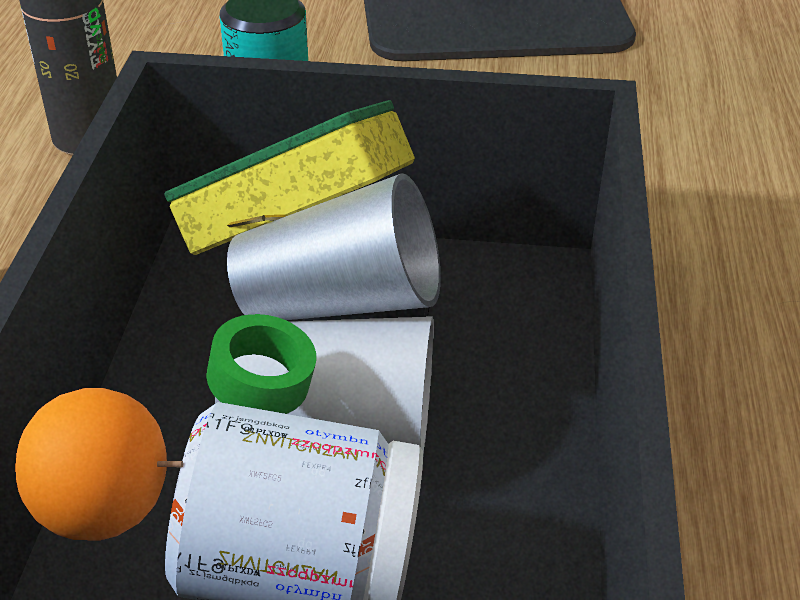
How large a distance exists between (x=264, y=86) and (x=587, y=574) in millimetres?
337

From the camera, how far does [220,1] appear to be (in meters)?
0.990

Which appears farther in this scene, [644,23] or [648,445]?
[644,23]

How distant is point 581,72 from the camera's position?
2.965ft

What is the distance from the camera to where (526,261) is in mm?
721

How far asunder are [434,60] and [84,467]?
571mm

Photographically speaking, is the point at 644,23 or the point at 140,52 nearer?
the point at 140,52

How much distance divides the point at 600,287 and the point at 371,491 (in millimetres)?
253

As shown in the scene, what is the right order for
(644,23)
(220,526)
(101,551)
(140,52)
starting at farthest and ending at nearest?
(644,23)
(140,52)
(101,551)
(220,526)

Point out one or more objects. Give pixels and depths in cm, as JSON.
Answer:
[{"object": "cup", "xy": [340, 257], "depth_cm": 54.3}]

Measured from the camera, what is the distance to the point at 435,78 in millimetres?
662

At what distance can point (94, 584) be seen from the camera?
1.767ft

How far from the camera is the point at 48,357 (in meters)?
0.556

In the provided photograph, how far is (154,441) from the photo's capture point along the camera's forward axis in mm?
451

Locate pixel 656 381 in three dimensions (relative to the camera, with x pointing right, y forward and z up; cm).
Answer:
(10.8, 47.8, -3.4)

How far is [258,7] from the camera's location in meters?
0.697

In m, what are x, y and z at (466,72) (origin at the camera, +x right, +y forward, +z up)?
(0.039, 0.668, 0.134)

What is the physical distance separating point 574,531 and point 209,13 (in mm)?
600
